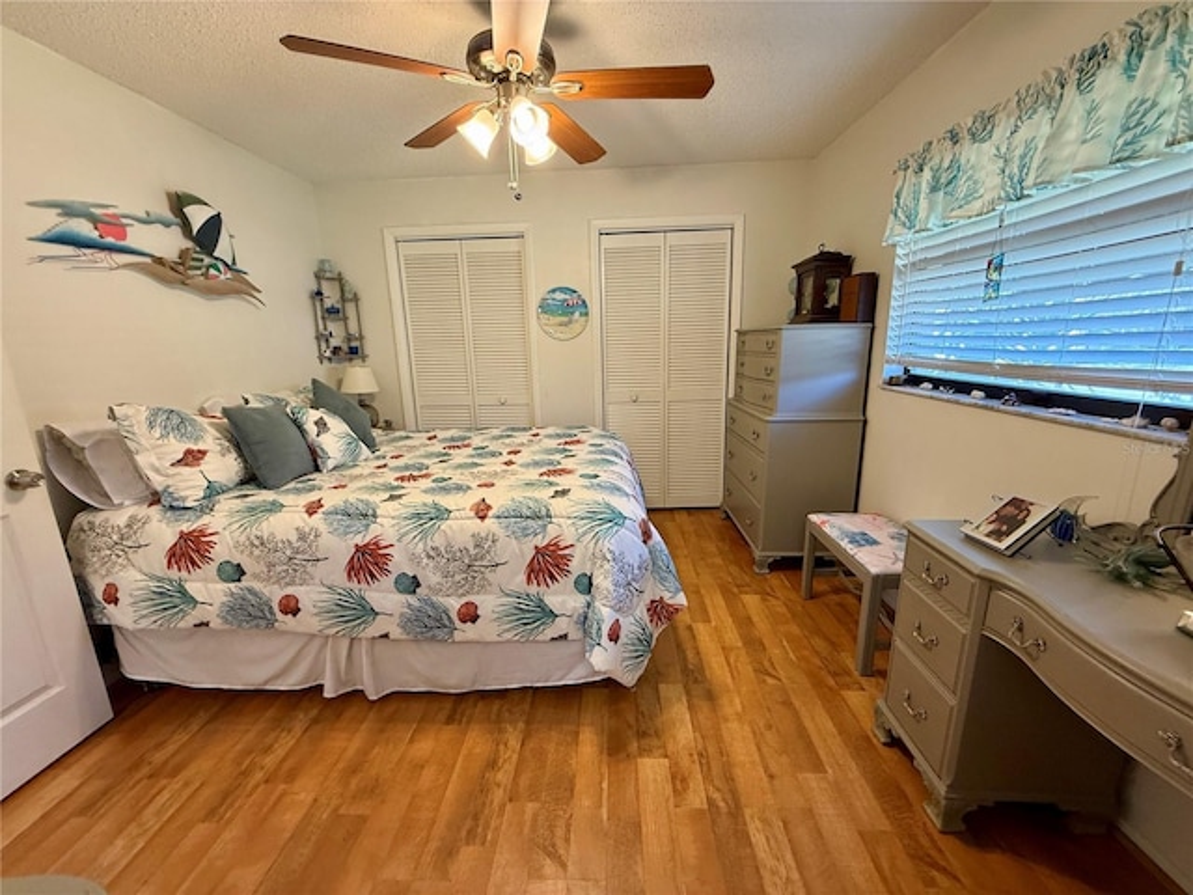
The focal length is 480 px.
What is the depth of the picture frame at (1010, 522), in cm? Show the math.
Edge pixels: (961, 529), (1060, 508)
Physical span: about 25.8 cm
Apparent span = sqrt((1060 - 961)^2 + (529 - 508)^2) = 101 px
Distance from the camera = focal length * physical span / apparent span = 480 * 25.8 / 101 = 122.6 cm
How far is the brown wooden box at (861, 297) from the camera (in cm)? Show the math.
Edge pixels: (858, 272), (858, 322)
Physical span: about 25.3 cm
Apparent span = 322 - 272 = 50 px
Distance from the camera = focal length * physical span / apparent span = 480 * 25.3 / 50 = 242.9 cm
